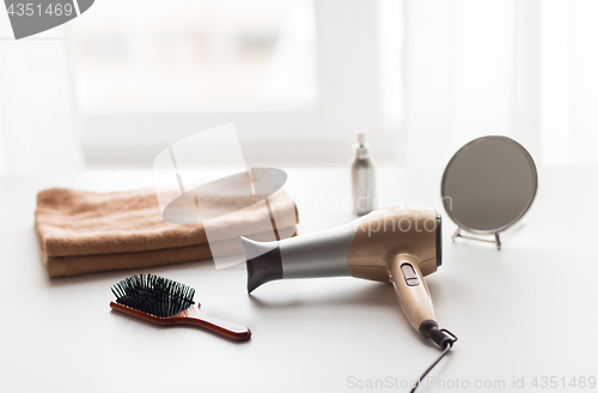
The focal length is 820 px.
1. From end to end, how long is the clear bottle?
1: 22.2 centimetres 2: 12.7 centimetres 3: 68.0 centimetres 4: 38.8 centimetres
2
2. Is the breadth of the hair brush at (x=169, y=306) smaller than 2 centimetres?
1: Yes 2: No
2
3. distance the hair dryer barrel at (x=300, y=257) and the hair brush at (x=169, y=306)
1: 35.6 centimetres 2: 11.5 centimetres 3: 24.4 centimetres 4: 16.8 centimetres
4
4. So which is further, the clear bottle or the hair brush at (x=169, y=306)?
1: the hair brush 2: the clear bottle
2
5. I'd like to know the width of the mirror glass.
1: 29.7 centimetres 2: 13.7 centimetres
2
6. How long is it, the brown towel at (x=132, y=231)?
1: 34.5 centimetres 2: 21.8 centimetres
1
